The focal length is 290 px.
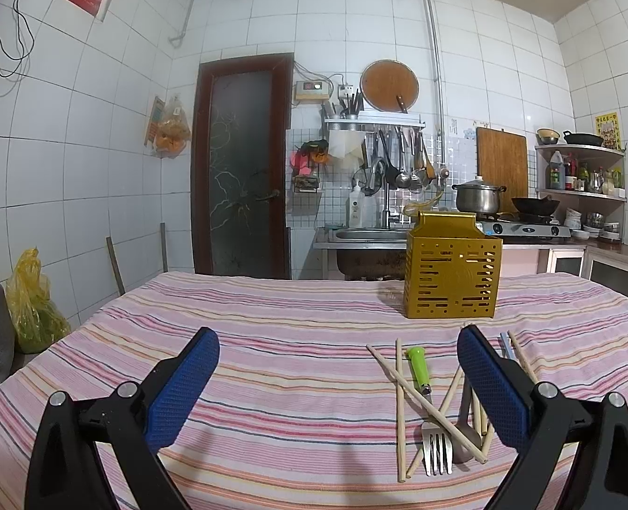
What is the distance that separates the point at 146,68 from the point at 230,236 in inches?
49.92

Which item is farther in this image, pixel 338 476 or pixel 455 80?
pixel 455 80

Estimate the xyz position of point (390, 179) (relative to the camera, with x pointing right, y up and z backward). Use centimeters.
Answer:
(41.5, 41.5, -151.6)

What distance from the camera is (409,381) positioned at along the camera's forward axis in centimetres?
26.9

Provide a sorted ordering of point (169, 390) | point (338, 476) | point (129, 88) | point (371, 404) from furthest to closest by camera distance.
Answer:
1. point (129, 88)
2. point (371, 404)
3. point (338, 476)
4. point (169, 390)

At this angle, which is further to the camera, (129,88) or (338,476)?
(129,88)

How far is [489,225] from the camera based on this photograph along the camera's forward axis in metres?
1.182

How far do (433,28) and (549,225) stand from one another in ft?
4.936

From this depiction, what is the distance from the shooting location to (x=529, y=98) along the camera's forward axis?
57.94 inches

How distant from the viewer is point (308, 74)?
1.553 meters

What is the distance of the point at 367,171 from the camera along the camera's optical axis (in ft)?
5.071

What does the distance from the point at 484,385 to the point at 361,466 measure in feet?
0.478

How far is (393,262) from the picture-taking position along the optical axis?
4.036 feet

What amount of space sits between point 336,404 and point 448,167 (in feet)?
5.651

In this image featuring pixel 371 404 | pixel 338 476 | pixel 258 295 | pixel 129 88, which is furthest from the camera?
pixel 129 88

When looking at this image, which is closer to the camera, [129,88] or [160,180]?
[129,88]

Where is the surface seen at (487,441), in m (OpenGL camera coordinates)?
(0.135, -0.151, -0.164)

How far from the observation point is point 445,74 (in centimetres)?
149.6

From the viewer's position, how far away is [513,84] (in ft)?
4.800

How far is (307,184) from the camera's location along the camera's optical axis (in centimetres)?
153.9

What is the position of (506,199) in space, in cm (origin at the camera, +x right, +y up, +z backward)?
(127.9, 37.2, -160.2)

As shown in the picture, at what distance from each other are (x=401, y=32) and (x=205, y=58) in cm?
134.1

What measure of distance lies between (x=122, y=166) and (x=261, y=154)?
2.803 feet
